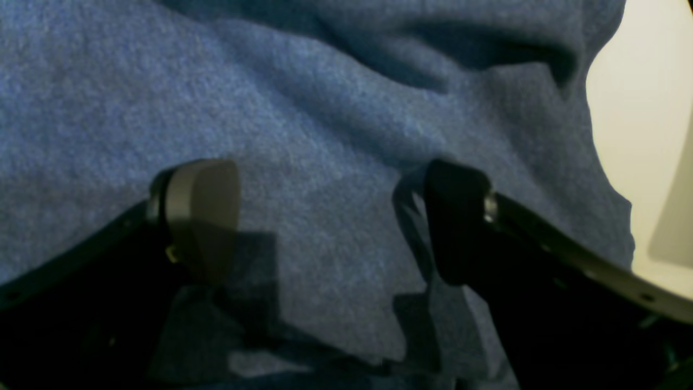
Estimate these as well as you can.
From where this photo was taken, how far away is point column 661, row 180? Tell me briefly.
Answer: It's about 20 cm away.
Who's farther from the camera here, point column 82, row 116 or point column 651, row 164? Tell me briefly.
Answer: My answer is point column 651, row 164.
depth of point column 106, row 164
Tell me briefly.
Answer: 9 cm, roughly.
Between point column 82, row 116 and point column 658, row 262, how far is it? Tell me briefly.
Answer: That's roughly 33 cm.
